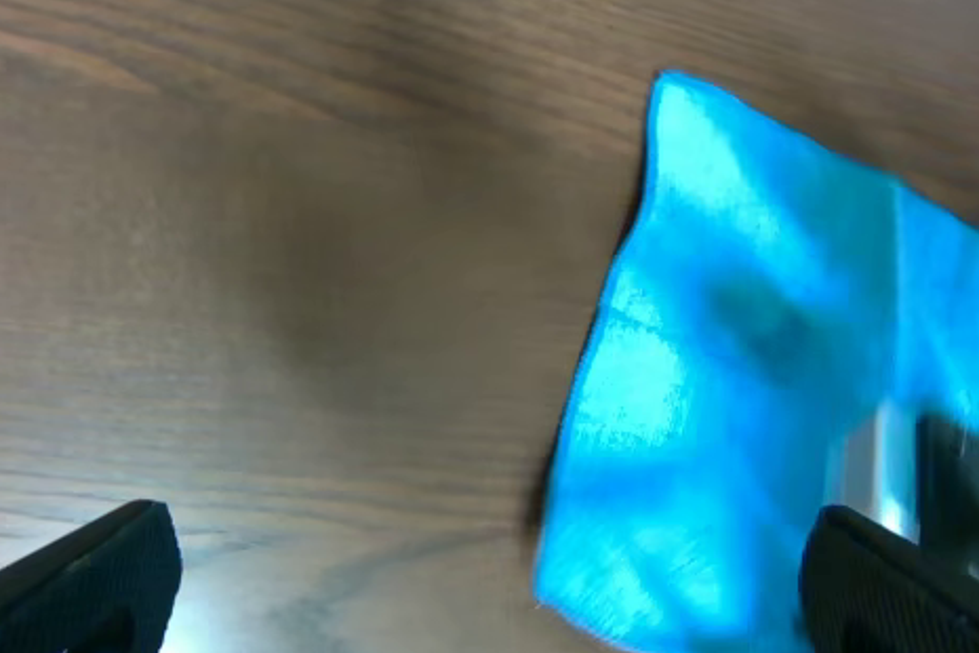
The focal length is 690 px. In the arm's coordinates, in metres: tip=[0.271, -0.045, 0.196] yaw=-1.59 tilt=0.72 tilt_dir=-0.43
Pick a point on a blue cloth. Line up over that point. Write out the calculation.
Blue cloth: pixel (811, 300)
Going straight down, the gripper lands at: (317, 465)
Error right in the image ~ 0.266 m
Error up in the image ~ 0.087 m
Image right, in the arm's axes = (cos(yaw), sin(yaw)) = (cos(-1.59), sin(-1.59)) = (-0.019, -1.000)
Image up, in the arm's axes = (-sin(yaw), cos(yaw)) = (1.000, -0.019)
Move = error right * image right + error up * image up = 0.266 * (-0.019, -1.000) + 0.087 * (1.000, -0.019) = (0.082, -0.268) m
Target = tip + move = (0.271, -0.045) + (0.082, -0.268) = (0.353, -0.313) m
Distance to move = sqrt(0.082**2 + (-0.268)**2) = 0.280 m
Lined up already (within 0.02 m)? 0.280 >= 0.02, so no
